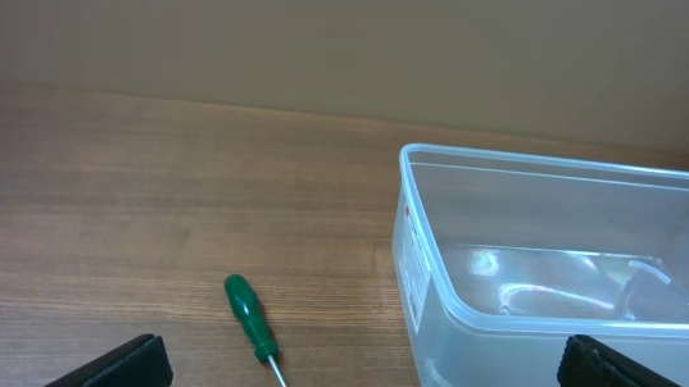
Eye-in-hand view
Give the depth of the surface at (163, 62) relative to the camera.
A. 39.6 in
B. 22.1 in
B
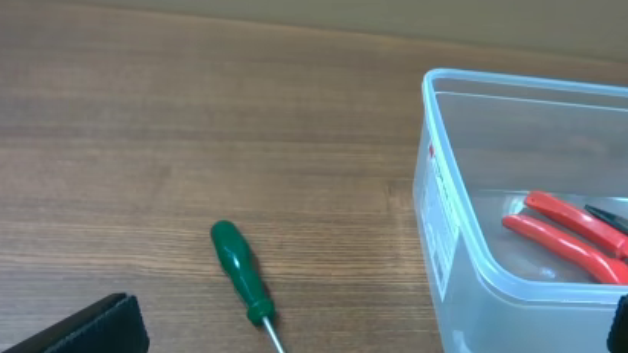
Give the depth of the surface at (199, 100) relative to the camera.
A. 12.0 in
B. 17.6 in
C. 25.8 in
B
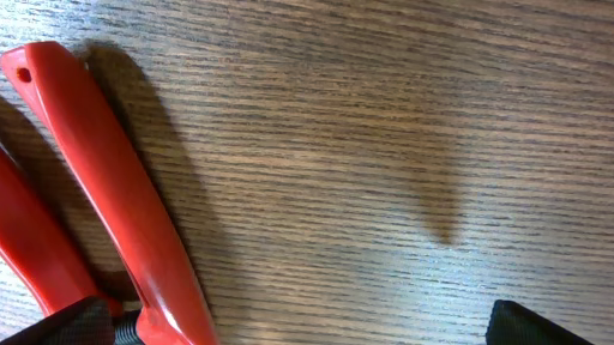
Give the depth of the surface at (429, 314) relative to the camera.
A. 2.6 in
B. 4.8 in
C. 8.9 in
B
